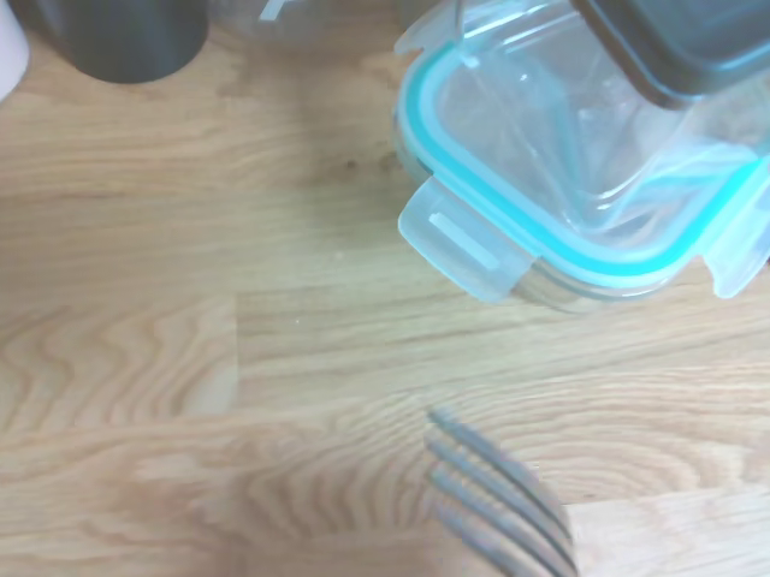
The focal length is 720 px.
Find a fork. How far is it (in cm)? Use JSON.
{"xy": [522, 535], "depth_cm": 26.2}
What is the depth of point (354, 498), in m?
0.263
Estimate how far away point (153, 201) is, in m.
0.304
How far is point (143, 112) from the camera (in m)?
0.321
